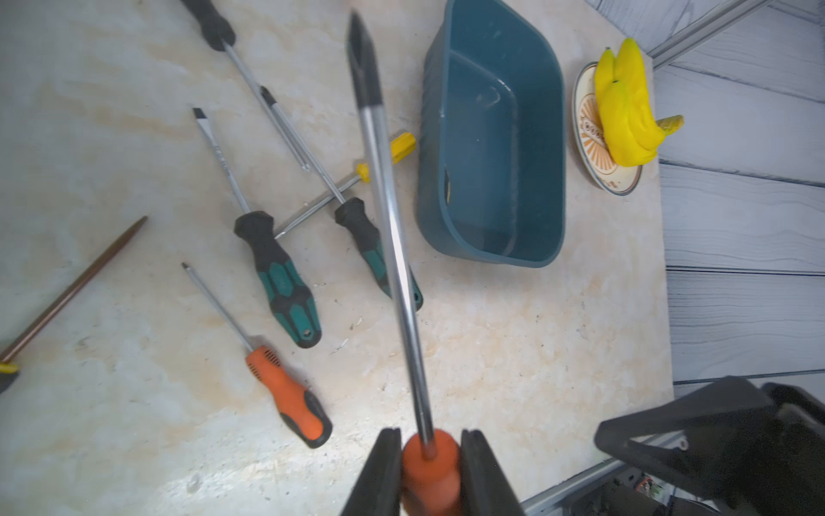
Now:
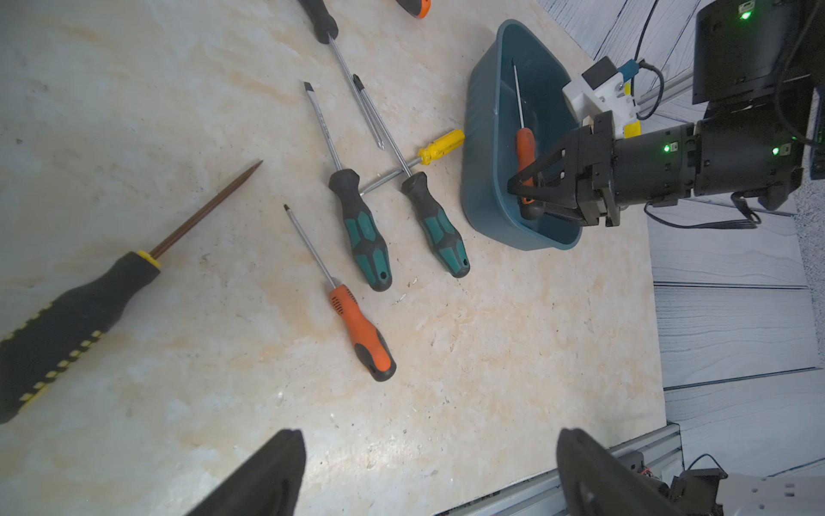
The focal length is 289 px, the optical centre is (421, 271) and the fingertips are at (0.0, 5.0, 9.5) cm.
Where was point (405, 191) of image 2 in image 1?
[339, 221]
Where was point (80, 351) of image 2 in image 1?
out of view
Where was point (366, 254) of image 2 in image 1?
[282, 312]
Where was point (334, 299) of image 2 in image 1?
[251, 364]
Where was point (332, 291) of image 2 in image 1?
[249, 356]
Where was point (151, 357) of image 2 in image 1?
[24, 467]
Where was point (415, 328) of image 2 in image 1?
[362, 374]
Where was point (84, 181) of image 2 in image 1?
out of view
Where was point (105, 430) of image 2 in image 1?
out of view
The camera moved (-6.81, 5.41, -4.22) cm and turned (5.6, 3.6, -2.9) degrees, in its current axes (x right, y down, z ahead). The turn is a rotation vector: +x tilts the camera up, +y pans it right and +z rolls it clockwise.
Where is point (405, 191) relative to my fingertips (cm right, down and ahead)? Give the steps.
Same point in image 1: (339, 221)
Lens distortion: small
With the camera's turn undone = (339, 221) rotated by (-5.6, -3.6, 2.9) degrees = (322, 244)
Disparity in x = 322 - 405 = -83 px
Pixels from centre = 322 - 421 = -99 px
Depth = (focal length · move right - pixels from centre · move ahead) / disparity = (289 · (-6.81) - (-99) · (-4.22)) / (-83) = (-1968.09 - 417.78) / (-83) = -2385.87 / (-83) = 28.7 cm
Right of the camera ≈ -1.6 cm
Down from the camera ≈ -7.5 cm
From the fingertips = (right, down, depth) - fingertips = (-1.6, -7.5, 28.7) - (0.0, 5.0, 9.5) = (-1.6, -12.5, 19.2) cm
If I closed now, would that point be between the fingertips? no
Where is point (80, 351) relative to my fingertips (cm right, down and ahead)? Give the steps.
Same point in image 1: out of view, so can't triangulate
Depth by eye ≈ 15.0 cm
Right of the camera ≈ -17.8 cm
Down from the camera ≈ 3.8 cm
From the fingertips = (right, down, depth) - fingertips = (-17.8, 3.8, 15.0) - (0.0, 5.0, 9.5) = (-17.8, -1.2, 5.5) cm
If I closed now, would that point be between the fingertips? no
